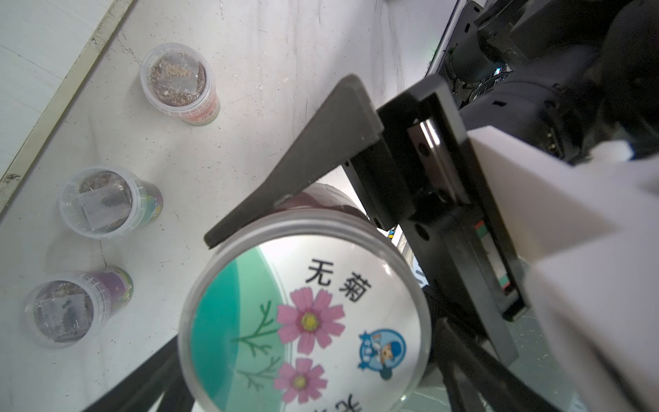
<question>How far is the seed container located at [302, 320] from the end effector fingertips?</question>
<answer>Roughly 2.7 centimetres</answer>
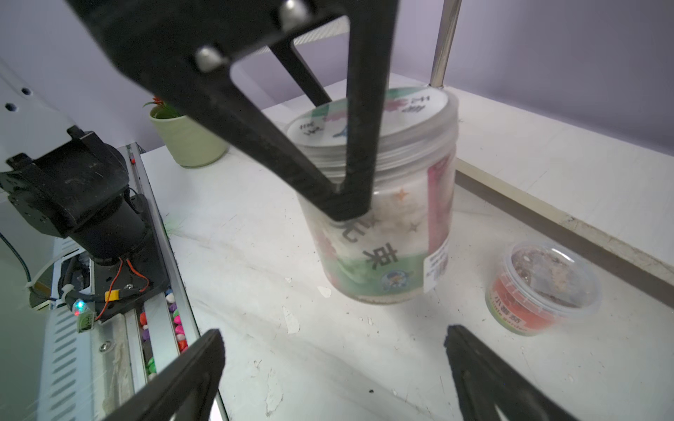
<question>How far is the potted plant located at [185, 134] from the end effector fingertips?</question>
<answer>Roughly 42.6 centimetres</answer>
